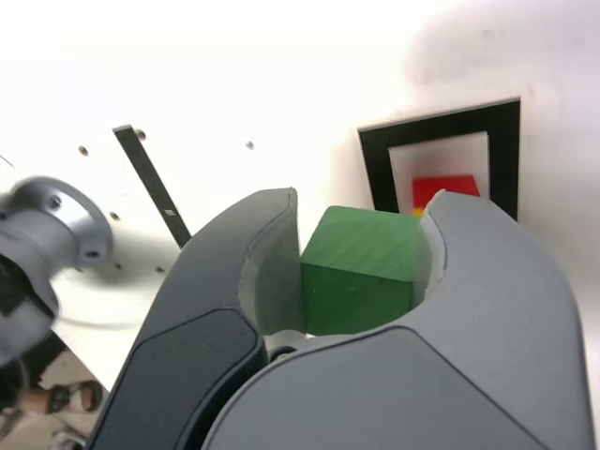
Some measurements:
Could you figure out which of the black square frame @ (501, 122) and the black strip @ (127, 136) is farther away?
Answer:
black strip
